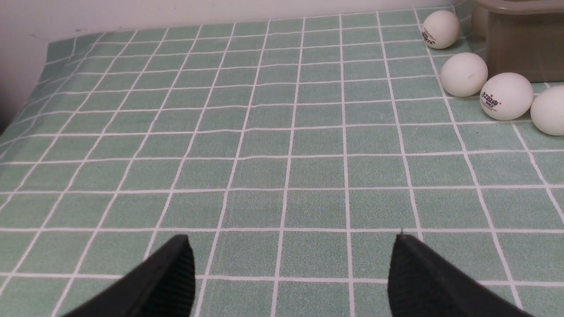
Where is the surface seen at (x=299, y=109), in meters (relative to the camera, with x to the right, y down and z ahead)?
(0.016, -0.055, 0.403)

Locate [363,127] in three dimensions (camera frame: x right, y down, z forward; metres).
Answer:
(0.074, -0.034, 0.369)

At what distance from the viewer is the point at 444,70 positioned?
1.228ft

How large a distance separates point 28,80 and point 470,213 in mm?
734

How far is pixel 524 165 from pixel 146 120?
1.175ft

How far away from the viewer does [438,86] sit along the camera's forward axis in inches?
15.82

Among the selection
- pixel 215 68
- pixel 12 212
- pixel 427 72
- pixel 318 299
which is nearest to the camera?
pixel 318 299

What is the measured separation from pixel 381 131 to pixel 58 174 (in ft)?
1.005

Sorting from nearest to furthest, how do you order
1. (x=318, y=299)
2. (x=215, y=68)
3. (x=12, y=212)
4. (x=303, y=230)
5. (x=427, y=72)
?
1. (x=318, y=299)
2. (x=303, y=230)
3. (x=12, y=212)
4. (x=427, y=72)
5. (x=215, y=68)

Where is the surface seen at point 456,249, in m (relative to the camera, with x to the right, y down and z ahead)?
(0.116, 0.058, 0.267)

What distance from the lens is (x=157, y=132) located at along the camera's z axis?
409mm

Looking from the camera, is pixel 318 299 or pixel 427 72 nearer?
pixel 318 299

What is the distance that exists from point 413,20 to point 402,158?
0.867ft

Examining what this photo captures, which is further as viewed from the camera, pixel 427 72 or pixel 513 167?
pixel 427 72

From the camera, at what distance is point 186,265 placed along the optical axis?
108mm

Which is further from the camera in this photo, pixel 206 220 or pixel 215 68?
pixel 215 68

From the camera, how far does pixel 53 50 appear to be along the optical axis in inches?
23.44

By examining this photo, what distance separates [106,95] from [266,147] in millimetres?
239

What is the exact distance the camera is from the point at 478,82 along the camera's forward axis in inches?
14.30

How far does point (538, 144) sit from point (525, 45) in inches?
3.56

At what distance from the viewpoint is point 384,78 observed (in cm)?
42.6

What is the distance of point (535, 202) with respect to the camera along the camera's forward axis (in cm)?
28.8

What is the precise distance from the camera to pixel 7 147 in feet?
1.392
